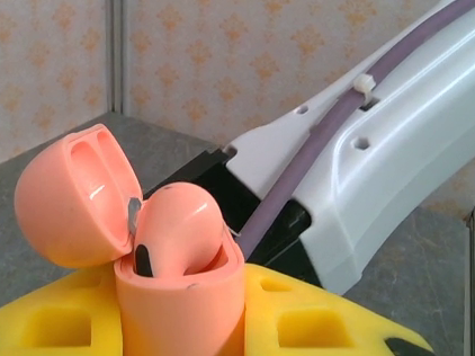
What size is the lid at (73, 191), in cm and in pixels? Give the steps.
Actual size ≈ 2.0 cm
Edges: (50, 145), (108, 262)
Size in pixels = √((108 − 50)² + (262 − 145)²) = 131 px
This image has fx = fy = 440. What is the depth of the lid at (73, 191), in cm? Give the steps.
Distance from the camera = focal length × actual size / size in pixels = 440 × 2.0 / 131 = 6.7 cm
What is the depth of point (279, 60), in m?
0.81
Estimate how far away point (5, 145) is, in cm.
80.3
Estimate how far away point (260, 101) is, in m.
0.86
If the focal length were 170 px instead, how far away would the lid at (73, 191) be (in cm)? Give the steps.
Distance from the camera = focal length × actual size / size in pixels = 170 × 2.0 / 131 = 2.6 cm
